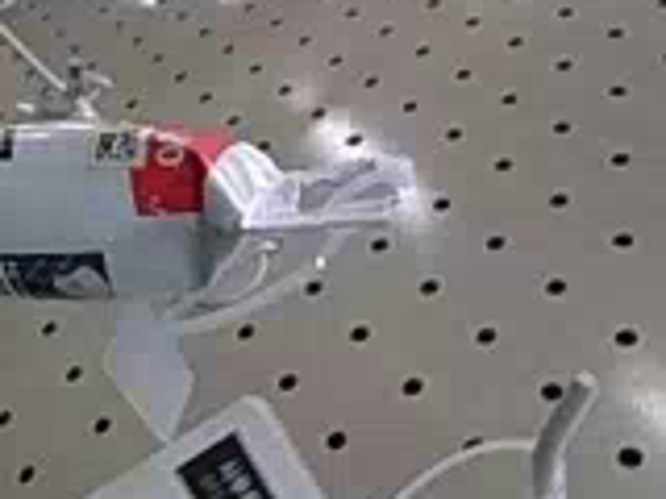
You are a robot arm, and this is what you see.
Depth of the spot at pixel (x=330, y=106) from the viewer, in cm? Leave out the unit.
40.5
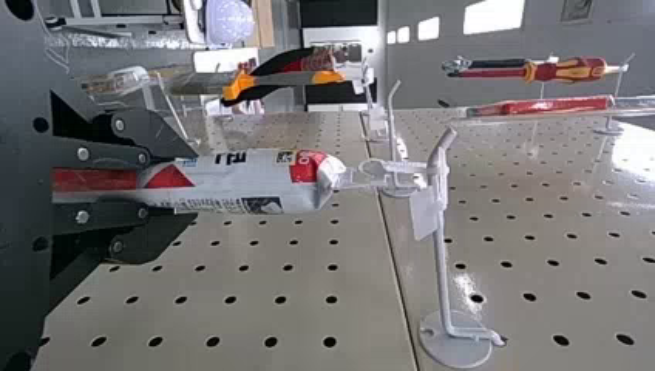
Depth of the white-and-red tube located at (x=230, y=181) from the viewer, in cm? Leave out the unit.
11.7
